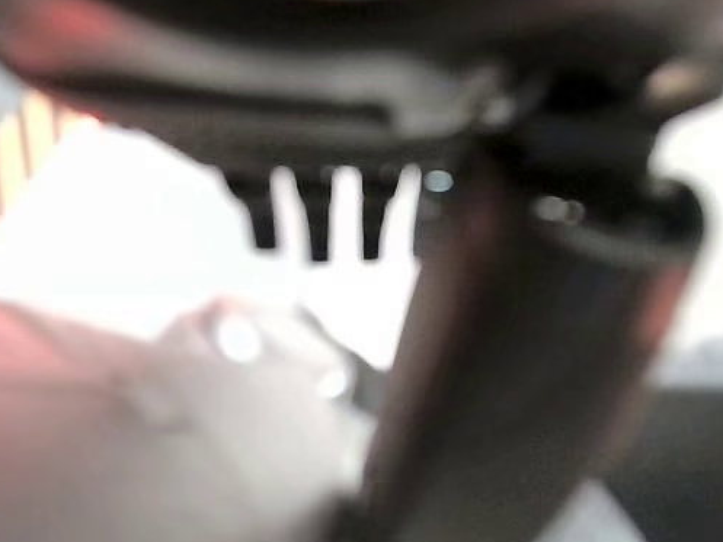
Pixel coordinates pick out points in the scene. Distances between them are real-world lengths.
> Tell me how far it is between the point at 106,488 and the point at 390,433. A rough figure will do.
0.05 meters
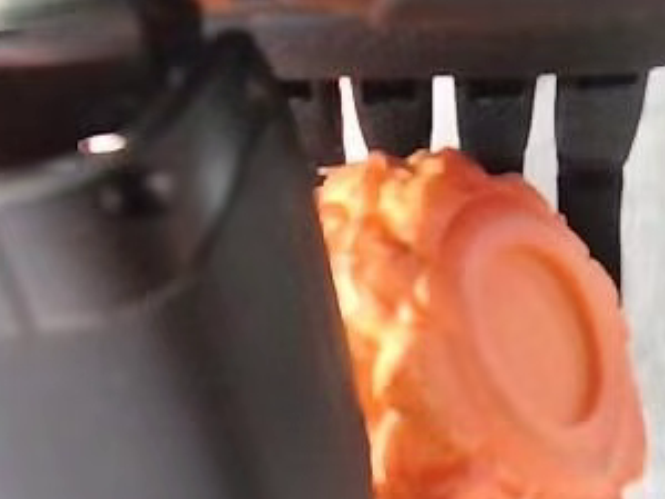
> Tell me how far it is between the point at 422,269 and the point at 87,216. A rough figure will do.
0.07 meters
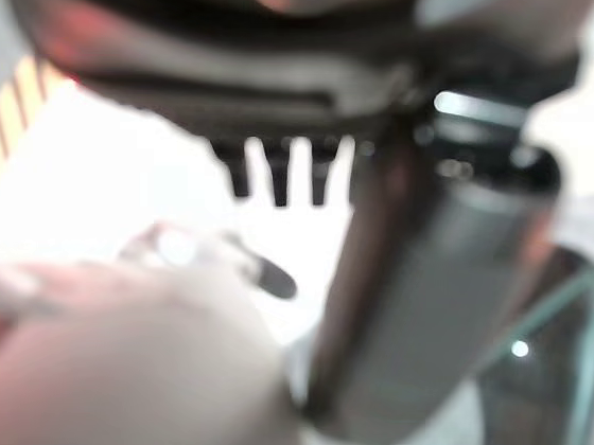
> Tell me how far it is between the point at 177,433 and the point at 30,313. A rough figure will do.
0.05 meters
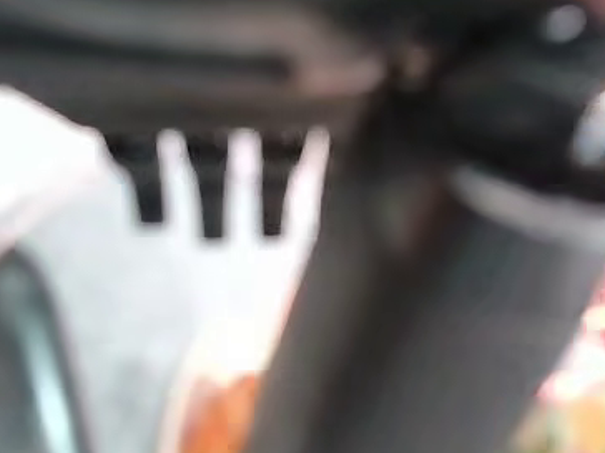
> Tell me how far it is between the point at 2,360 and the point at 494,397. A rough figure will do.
0.16 meters
